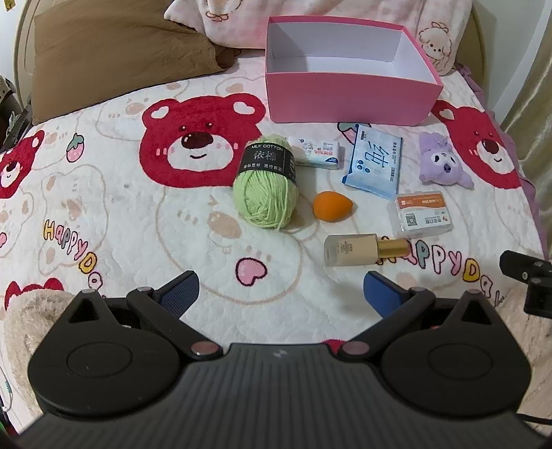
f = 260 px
Does the camera see the bear-print bed blanket near <104, 214> at a greater distance than the green yarn ball near <264, 188>?
Answer: Yes
Under 20 inches from the camera, the orange teardrop sponge near <332, 206>?
Answer: Yes
the camera and the empty pink cardboard box near <348, 97> less than 30 inches apart?
Answer: Yes
